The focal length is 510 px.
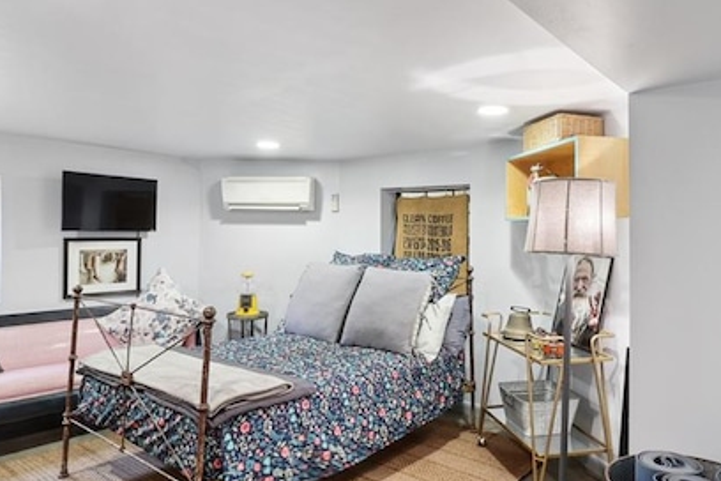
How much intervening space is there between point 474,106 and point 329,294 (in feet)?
5.67

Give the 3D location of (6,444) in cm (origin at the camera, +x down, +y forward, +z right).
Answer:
(133, 354, -228)

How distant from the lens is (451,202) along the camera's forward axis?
13.9 ft

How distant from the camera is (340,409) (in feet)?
8.81

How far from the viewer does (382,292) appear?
138 inches

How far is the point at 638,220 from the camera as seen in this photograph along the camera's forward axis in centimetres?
172

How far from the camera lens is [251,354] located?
3245 mm

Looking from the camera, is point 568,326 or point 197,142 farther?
point 197,142

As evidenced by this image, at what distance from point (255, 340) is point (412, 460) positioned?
52.6 inches

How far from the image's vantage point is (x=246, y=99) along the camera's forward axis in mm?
2807

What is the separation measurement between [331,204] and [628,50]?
3.68 m

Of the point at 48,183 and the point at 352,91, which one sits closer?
the point at 352,91

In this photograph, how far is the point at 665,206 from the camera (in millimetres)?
1671

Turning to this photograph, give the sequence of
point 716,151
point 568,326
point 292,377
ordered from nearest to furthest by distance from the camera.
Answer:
1. point 716,151
2. point 568,326
3. point 292,377

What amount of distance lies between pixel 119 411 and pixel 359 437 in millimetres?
1255

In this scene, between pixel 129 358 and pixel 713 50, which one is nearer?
pixel 713 50

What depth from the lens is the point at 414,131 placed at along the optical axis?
137 inches

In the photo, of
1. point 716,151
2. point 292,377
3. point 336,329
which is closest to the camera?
point 716,151

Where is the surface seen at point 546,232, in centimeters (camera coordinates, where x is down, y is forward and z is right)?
(-3, 216, 81)

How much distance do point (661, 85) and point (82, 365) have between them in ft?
10.3

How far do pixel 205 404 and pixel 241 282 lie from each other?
2994mm

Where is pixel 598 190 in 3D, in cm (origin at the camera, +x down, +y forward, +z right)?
(-21, 210, 101)

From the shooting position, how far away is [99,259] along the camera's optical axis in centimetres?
455
